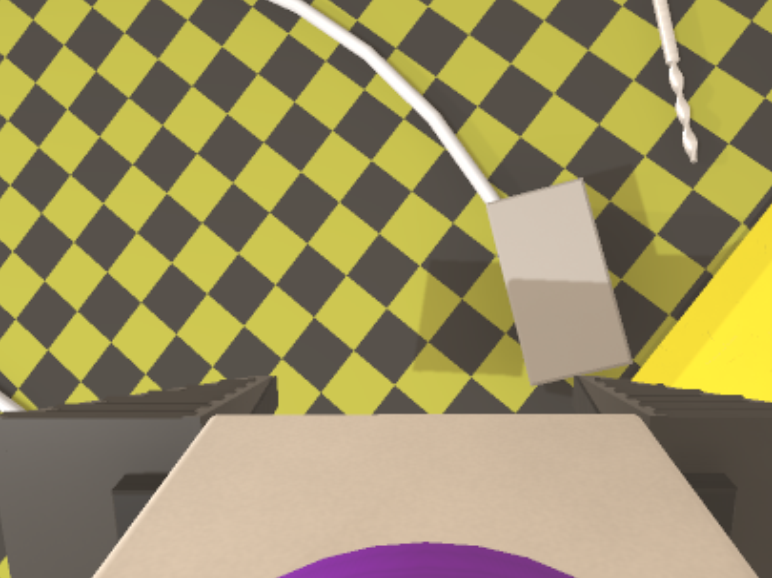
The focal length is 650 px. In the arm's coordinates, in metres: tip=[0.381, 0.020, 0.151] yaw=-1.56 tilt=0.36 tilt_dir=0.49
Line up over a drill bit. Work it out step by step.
Drill bit: at (673, 69)
Going straight down, the gripper lands at: (462, 373)
Error right in the picture ≈ 0.076 m
Error up in the picture ≈ 0.107 m
Picture right, in the arm's axes = (cos(yaw), sin(yaw)) = (cos(-1.56), sin(-1.56)) = (0.011, -1.000)
Picture up, in the arm's axes = (-sin(yaw), cos(yaw)) = (1.000, 0.011)
Move = error right × picture right + error up × picture up = 0.076 × (0.011, -1.000) + 0.107 × (1.000, 0.011) = (0.108, -0.075) m
Target = tip + move = (0.381, 0.020) + (0.108, -0.075) = (0.489, -0.055) m
Length of the move = √(0.108² + (-0.075)²) = 0.131 m
Lined up to begin with (within 0.02 m)? 0.131 ≥ 0.02, so no
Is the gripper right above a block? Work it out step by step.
Block: at (557, 283)
Going straight down, the gripper lands at: (462, 373)
Error right in the picture ≈ 0.033 m
Error up in the picture ≈ 0.029 m
Picture right, in the arm's axes = (cos(yaw), sin(yaw)) = (cos(-1.56), sin(-1.56)) = (0.011, -1.000)
Picture up, in the arm's axes = (-sin(yaw), cos(yaw)) = (1.000, 0.011)
Move = error right × picture right + error up × picture up = 0.033 × (0.011, -1.000) + 0.029 × (1.000, 0.011) = (0.029, -0.033) m
Target = tip + move = (0.381, 0.020) + (0.029, -0.033) = (0.410, -0.013) m
Length of the move = √(0.029² + (-0.033)²) = 0.044 m
Lined up (within 0.02 m)? 0.044 ≥ 0.02, so no
